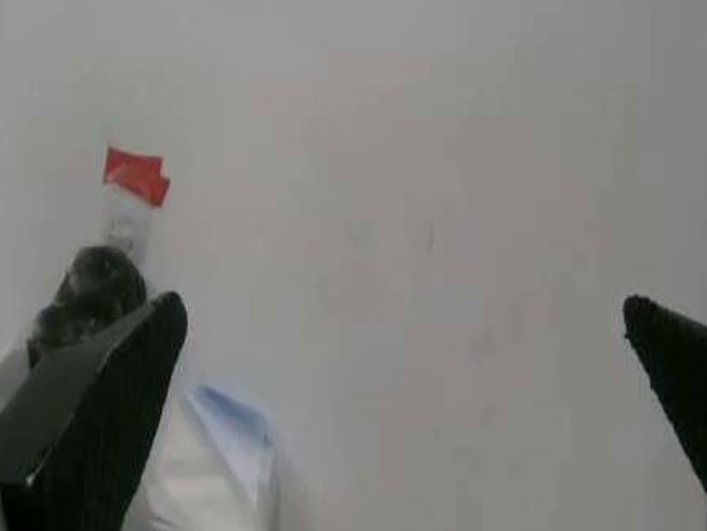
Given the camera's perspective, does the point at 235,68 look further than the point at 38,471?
Yes

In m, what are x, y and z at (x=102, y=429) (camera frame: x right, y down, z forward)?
(-0.041, 0.020, 0.085)

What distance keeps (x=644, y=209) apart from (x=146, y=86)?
446 mm

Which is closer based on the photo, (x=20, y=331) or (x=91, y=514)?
(x=91, y=514)

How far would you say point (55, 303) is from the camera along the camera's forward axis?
1.344 ft

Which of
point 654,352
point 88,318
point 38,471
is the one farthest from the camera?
point 88,318

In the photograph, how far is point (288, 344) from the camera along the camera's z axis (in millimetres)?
441

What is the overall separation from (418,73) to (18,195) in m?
0.364

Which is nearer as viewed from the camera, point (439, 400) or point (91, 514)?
point (91, 514)

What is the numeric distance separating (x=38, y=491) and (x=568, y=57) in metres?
0.499

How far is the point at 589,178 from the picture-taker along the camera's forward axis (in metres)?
0.461

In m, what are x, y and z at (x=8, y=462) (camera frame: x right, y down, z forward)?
(-0.047, 0.020, 0.070)

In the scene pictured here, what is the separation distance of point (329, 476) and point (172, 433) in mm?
126

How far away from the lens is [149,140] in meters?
0.471

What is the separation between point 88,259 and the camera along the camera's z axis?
42.2 cm

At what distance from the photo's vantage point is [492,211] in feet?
1.500

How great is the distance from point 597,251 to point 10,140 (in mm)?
523

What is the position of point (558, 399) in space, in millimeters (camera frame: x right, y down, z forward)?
(170, 83, 433)

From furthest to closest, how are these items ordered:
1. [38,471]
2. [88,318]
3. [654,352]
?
[88,318]
[654,352]
[38,471]

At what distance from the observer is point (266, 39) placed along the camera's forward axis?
485mm

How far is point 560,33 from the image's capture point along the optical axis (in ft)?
1.580

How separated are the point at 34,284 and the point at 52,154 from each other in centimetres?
8.9

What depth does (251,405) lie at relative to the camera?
0.433 meters
